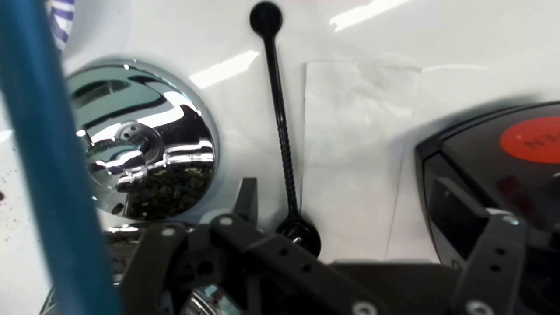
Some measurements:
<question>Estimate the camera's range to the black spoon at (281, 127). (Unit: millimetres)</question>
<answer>about 243 mm</answer>
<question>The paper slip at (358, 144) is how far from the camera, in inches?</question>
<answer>about 10.0 in</answer>
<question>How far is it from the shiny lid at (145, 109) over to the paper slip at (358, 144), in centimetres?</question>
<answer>about 16.3 cm</answer>
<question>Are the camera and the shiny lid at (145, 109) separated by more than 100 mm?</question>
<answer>yes</answer>
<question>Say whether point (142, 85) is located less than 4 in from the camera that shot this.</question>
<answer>no</answer>
